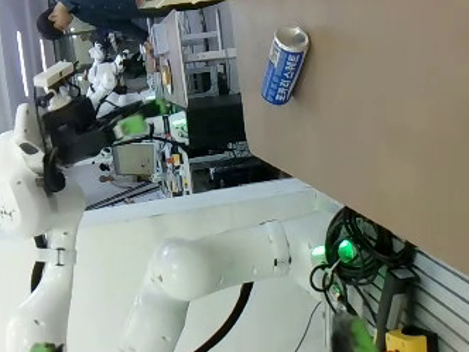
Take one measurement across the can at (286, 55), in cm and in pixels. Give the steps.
Actual span ≈ 12.9 cm
Edge pixels: (270, 104), (296, 27)
Apparent span = √((296 − 270)² + (104 − 27)²) = 81 px
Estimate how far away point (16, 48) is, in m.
5.739
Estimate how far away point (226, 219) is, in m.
1.991
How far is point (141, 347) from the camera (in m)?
0.904
